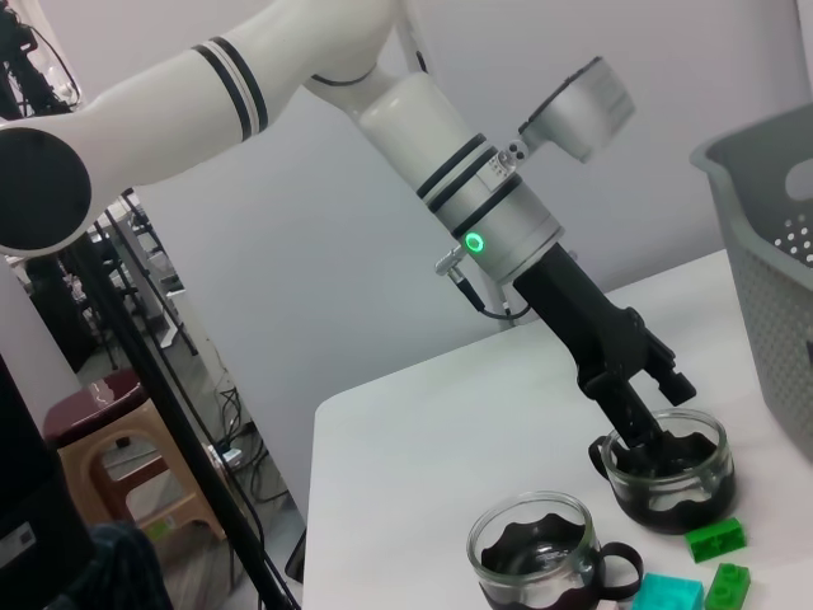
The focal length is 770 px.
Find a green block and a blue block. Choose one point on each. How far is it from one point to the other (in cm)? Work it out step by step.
Green block: pixel (718, 539), depth ≈ 44.1 cm
Blue block: pixel (662, 591), depth ≈ 42.0 cm
Difference in the image plane ≈ 4.4 cm
Depth difference = 44.1 - 42.0 = 2.1 cm
Straight-line distance = sqrt(difference in the image plane^2 + depth difference^2) = sqrt(4.4^2 + 2.1^2) = 4.9 cm
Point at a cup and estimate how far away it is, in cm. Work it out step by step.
Position in the image: (537, 555)
Edges: (468, 550), (634, 550)
Size in pixels = 634 - 468 = 166 px
Actual size ≈ 9.5 cm
Distance = focal length * actual size / size in pixels = 770 * 9.5 / 166 = 44.1 cm
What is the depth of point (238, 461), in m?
2.299
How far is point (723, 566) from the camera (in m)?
0.420
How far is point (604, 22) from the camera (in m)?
0.730
